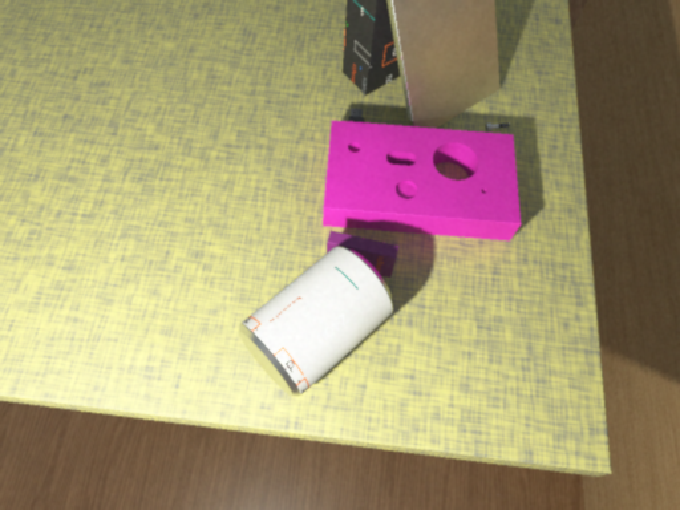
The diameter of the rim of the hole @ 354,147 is 1.2 cm.
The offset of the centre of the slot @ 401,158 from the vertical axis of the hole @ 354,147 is 4.6 cm.
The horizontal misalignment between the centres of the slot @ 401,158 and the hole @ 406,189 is 3.5 cm.
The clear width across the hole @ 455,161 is 4.4 cm.
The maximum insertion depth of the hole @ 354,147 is 1.0 cm.
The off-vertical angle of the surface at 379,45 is 0°.
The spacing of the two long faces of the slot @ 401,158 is 1.5 cm.
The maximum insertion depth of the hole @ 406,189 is 0.5 cm.
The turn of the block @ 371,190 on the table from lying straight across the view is 4°.
